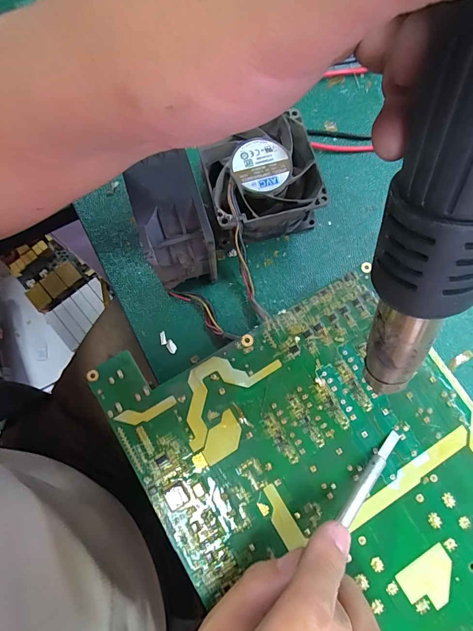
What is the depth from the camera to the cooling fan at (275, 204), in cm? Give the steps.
Edges: (271, 120), (300, 233)
Actual size across the view ≈ 8.8 cm
Size in pixels = √((300 - 271)² + (233 - 120)²) = 117 px
Focal length ≈ 340 px
Distance = focal length · actual size / size in pixels = 340 · 8.8 / 117 = 25.6 cm
